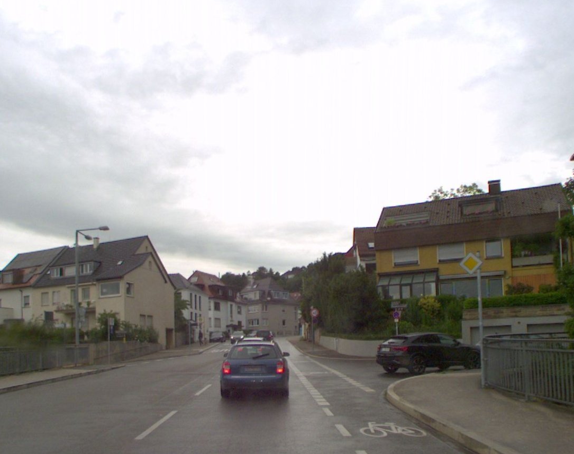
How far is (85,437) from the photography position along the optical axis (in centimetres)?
743

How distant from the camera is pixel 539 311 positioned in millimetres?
31466

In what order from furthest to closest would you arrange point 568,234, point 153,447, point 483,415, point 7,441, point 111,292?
point 111,292, point 568,234, point 483,415, point 7,441, point 153,447

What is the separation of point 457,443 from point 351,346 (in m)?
28.8

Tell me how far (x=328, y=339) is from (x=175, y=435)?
38.6 metres

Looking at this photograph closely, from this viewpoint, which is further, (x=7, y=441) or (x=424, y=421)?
(x=424, y=421)

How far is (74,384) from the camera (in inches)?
687

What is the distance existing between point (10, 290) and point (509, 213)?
48.8 metres

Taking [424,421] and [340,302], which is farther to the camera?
[340,302]

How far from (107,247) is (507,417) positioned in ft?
174

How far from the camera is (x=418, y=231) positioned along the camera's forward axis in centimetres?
4072

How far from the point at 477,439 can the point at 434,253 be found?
114ft

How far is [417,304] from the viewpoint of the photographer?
36058mm

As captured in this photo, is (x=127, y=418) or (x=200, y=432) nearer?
(x=200, y=432)

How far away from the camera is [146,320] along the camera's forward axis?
161 ft

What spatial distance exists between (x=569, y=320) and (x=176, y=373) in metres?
15.5

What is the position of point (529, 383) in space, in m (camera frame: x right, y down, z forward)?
(4.72, 3.04, 10.05)

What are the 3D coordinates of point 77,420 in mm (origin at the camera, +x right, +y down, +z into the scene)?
(-4124, 3691, 9249)

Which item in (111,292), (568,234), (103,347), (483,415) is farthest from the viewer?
(111,292)

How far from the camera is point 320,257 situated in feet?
170

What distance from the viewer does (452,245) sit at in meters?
40.0

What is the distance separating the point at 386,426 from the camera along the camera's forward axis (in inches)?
326

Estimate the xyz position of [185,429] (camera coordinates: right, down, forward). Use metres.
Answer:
(-1.71, 3.31, 7.99)
